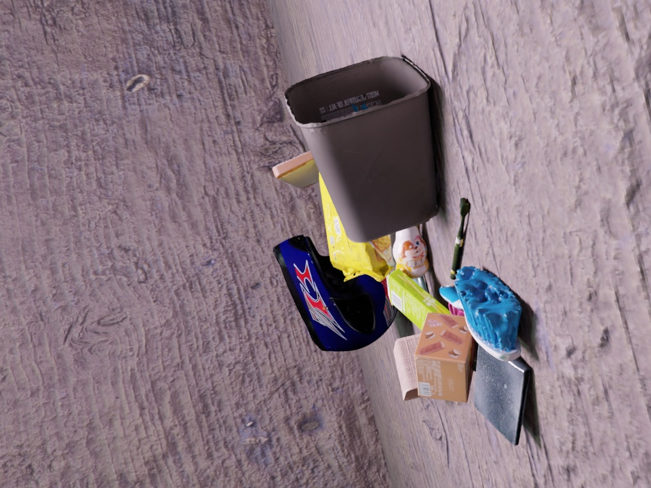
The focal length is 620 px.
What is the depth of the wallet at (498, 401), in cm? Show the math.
Edges: (521, 358), (505, 438)
Real span parallel to the image plane: about 10.9 cm
Span in the image = sqrt((521 - 505)^2 + (438 - 358)^2) = 82 px
Distance = focal length * real span / span in the image = 620 * 10.9 / 82 = 82.4 cm
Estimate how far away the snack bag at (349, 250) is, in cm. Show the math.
Edges: (319, 175), (381, 281)
Real span parallel to the image plane: about 23.4 cm
Span in the image = sqrt((381 - 319)^2 + (281 - 175)^2) = 123 px
Distance = focal length * real span / span in the image = 620 * 23.4 / 123 = 118.0 cm
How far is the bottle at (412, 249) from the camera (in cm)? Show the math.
Edges: (413, 226), (413, 278)
Real span parallel to the image plane: about 9.4 cm
Span in the image = 278 - 226 = 52 px
Distance = focal length * real span / span in the image = 620 * 9.4 / 52 = 112.1 cm
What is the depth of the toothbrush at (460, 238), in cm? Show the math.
Edges: (466, 198), (455, 279)
Real span parallel to the image plane: about 12.1 cm
Span in the image = sqrt((466 - 455)^2 + (279 - 198)^2) = 82 px
Distance = focal length * real span / span in the image = 620 * 12.1 / 82 = 91.5 cm
